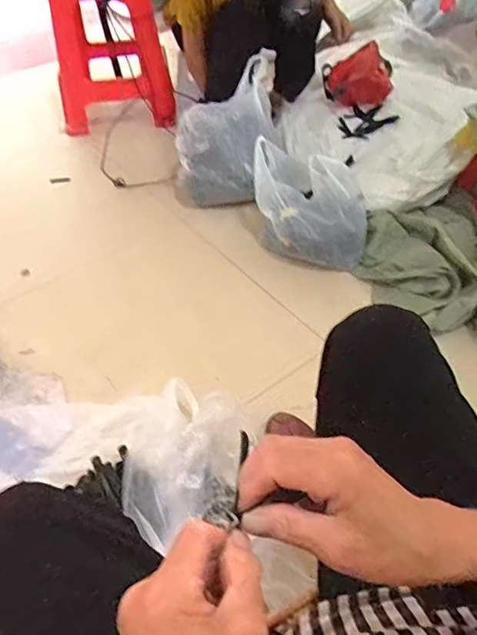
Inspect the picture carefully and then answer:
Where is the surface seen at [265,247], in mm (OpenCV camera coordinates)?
(73, -195, 1380)

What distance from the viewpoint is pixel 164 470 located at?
2.745 ft

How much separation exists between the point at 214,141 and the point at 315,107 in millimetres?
360

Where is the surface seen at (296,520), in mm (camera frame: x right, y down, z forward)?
(33, 117, 287)

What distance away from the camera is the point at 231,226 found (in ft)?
4.593

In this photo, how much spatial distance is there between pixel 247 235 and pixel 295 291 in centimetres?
24.8

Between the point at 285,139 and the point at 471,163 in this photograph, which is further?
the point at 285,139

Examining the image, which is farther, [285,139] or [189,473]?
[285,139]

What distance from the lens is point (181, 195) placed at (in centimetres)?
153.1

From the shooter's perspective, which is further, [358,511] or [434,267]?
[434,267]

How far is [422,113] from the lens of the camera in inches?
59.22

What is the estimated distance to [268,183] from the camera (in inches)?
49.57

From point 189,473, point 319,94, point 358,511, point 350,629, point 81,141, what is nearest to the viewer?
point 358,511

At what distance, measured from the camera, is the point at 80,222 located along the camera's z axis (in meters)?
1.508

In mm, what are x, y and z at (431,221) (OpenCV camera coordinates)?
(461, -231, 1193)

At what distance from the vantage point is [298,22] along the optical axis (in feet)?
4.515

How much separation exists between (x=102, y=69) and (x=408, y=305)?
1634 mm

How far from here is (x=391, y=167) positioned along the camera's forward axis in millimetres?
1369

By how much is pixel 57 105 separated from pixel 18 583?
1969 millimetres

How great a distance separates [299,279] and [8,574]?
3.212 feet

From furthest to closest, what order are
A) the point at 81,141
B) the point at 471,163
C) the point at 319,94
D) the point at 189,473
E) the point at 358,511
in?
the point at 81,141 → the point at 319,94 → the point at 471,163 → the point at 189,473 → the point at 358,511

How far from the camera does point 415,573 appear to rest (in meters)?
0.272

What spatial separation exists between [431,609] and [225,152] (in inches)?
49.70
